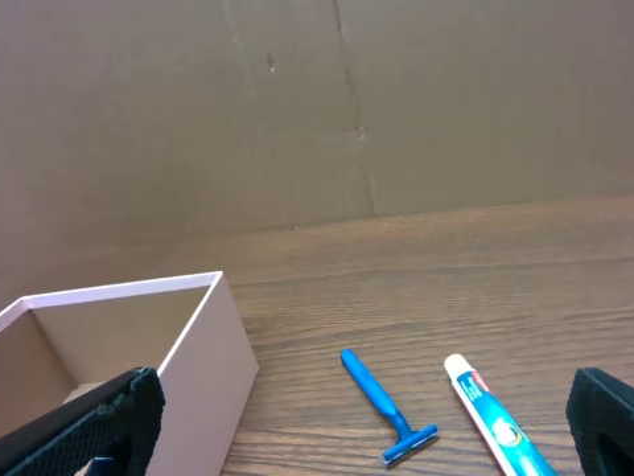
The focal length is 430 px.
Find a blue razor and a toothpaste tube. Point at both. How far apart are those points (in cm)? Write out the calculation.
Blue razor: at (411, 438), depth ~ 28.3 cm
Toothpaste tube: at (509, 434), depth ~ 26.3 cm
Offset in the image plane ~ 5.9 cm
Depth offset = 28.3 - 26.3 = 2.0 cm
Distance = sqrt(offset in the image plane**2 + depth offset**2) = sqrt(5.9**2 + 2.0**2) = 6.2 cm
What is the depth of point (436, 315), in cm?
41.2
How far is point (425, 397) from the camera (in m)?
0.325
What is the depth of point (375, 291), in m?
0.468
